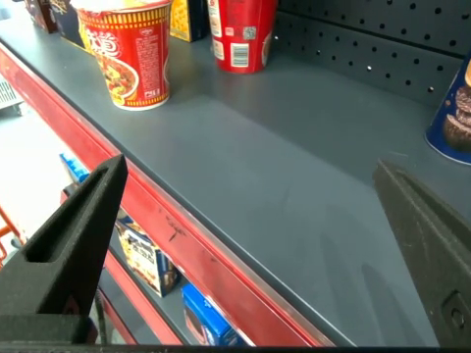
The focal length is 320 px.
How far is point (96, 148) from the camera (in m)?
0.34
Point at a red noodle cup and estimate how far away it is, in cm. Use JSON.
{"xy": [240, 18], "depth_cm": 38.7}
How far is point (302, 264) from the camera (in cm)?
22.0
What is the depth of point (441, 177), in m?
0.28
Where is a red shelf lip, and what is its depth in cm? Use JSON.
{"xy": [246, 300], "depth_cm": 22.9}
